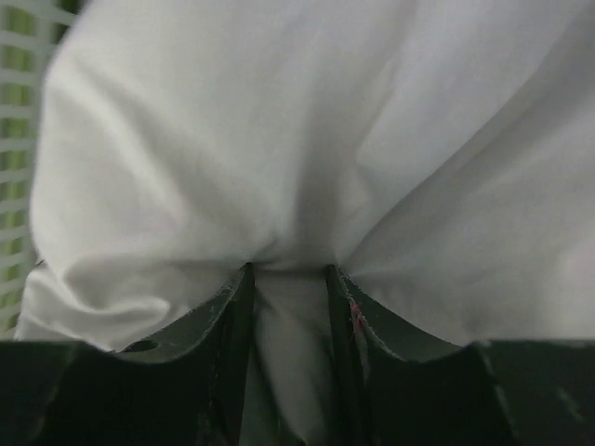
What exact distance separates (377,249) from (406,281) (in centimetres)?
1.5

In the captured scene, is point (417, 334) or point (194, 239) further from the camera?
point (194, 239)

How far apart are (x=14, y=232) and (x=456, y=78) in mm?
143

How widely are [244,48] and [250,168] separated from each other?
3.2cm

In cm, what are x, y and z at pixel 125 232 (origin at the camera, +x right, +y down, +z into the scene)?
(-5.1, 0.3, 10.9)

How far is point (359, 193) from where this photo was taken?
10.9 cm

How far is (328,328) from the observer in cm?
12.6

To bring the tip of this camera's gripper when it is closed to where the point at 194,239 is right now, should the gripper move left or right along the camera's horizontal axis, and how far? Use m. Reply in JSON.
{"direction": "left", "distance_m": 0.029}

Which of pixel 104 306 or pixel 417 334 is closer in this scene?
pixel 417 334

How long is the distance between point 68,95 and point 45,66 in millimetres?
13

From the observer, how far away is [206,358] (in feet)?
0.23

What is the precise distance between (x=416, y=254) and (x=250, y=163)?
0.06m

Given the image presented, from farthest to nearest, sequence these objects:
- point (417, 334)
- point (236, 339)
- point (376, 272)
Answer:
1. point (376, 272)
2. point (236, 339)
3. point (417, 334)

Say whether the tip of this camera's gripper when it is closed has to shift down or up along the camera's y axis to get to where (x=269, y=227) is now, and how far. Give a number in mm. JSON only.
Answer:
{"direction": "up", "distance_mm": 20}

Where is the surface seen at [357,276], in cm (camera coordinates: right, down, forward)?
(2.1, 1.8, 12.5)

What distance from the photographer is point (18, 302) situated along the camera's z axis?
130 mm

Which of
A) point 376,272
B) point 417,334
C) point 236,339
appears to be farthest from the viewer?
point 376,272

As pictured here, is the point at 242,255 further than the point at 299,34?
Yes

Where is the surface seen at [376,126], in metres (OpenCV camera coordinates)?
(0.023, -0.027, 0.101)

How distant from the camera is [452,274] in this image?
120 mm

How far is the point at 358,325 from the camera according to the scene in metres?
0.09

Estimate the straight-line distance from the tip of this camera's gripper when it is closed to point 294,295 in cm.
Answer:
2.4

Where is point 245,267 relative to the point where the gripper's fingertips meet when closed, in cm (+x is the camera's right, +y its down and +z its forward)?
(-1.6, -0.5, -2.0)

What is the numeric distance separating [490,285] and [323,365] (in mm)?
62

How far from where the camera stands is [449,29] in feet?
0.31

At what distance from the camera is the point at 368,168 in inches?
4.16

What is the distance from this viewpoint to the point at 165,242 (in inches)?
4.31
